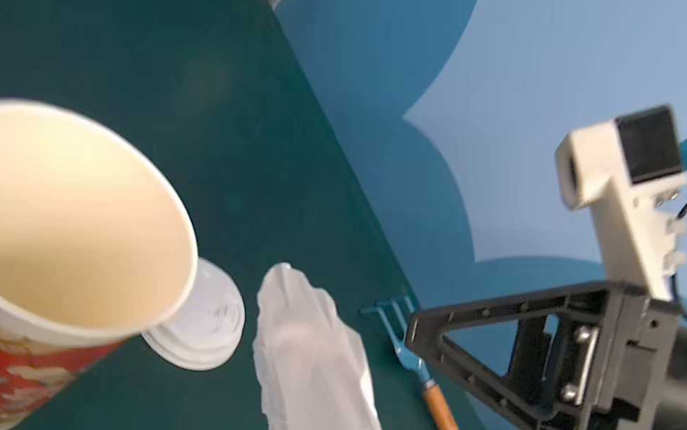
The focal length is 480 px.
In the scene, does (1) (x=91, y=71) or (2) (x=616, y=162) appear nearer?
(2) (x=616, y=162)

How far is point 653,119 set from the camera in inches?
8.34

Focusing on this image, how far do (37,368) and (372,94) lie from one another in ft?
1.773

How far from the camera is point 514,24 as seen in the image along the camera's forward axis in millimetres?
571

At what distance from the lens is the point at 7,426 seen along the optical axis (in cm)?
26.2

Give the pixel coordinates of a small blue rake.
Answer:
(416, 361)

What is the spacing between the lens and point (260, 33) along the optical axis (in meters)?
0.653

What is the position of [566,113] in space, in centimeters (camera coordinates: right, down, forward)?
(25.1, -10.1, 54.5)

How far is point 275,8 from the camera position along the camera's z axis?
28.76 inches

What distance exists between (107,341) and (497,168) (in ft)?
1.667

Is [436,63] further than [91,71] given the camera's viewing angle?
Yes

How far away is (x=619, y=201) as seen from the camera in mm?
209

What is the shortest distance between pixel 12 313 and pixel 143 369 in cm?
20.6

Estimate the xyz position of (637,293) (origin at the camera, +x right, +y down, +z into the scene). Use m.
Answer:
(0.111, 0.028, 0.168)

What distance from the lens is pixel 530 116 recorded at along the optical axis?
56.6cm

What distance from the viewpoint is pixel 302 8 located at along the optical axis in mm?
714

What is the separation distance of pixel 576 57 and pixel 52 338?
54.5 cm

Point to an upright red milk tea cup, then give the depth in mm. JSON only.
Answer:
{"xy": [46, 235], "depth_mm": 217}
